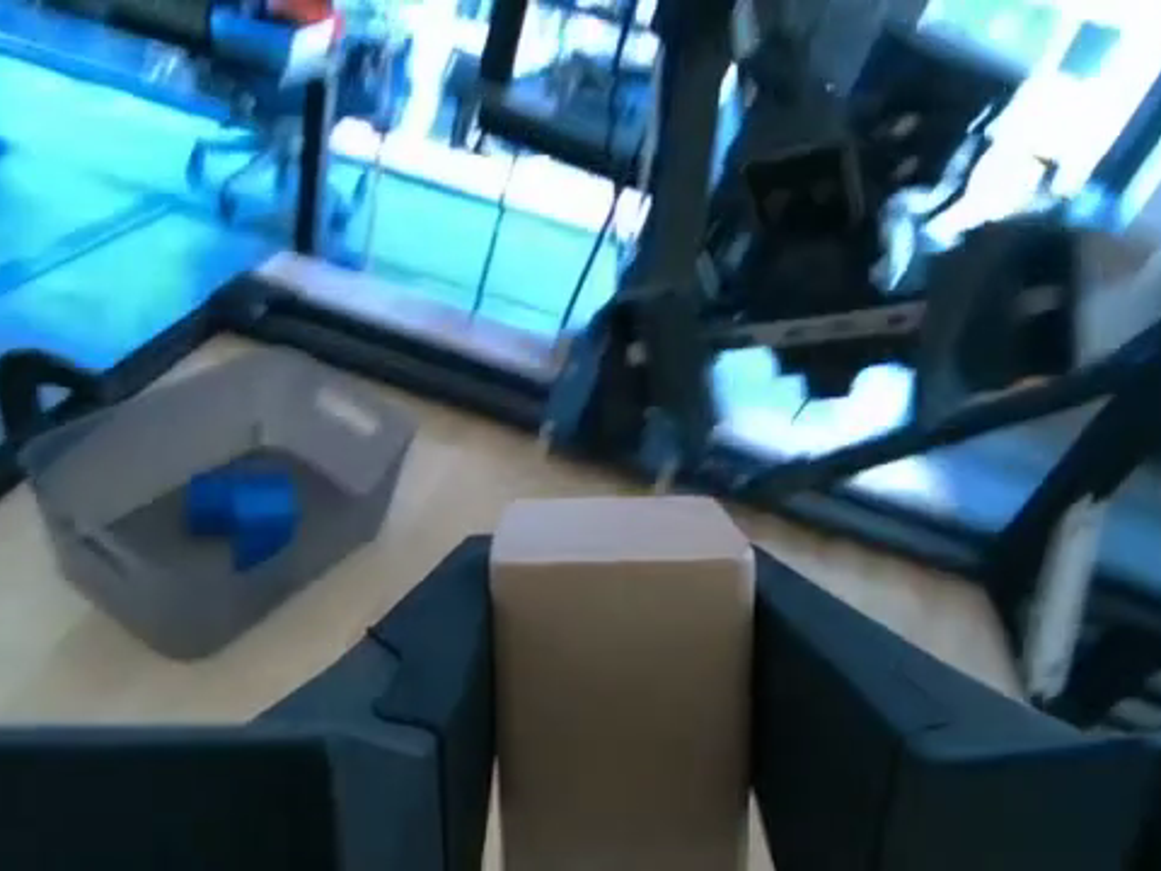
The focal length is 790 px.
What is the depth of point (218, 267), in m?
2.78
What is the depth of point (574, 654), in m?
0.09
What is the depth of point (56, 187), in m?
2.96
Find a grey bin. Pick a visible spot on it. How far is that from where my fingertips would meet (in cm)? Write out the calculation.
Where the fingertips would meet: pixel (619, 580), depth ≈ 11.0 cm
Grey bin: pixel (267, 412), depth ≈ 60.0 cm
Ahead = object depth − fingertip depth = 60.0 − 11.0 = 49.0 cm
Right of the fingertips ≈ -22.5 cm
Down from the fingertips ≈ -4.2 cm
Straight-line distance = √(ahead² + right² + down²) = √(49.0² + (-22.5)² + (-4.2)²) = 54.1 cm
